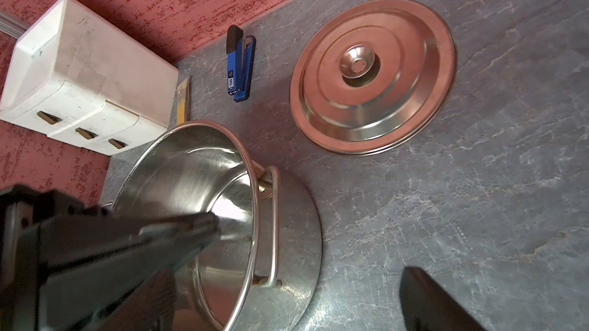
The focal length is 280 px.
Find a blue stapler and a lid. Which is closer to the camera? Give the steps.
Blue stapler: pixel (239, 45), depth ≈ 59.7 cm
Lid: pixel (376, 64), depth ≈ 42.4 cm
Comparison: 42.4 < 59.7
Closer: lid
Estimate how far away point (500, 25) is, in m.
0.37
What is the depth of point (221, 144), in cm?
39.8
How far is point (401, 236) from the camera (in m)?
0.34
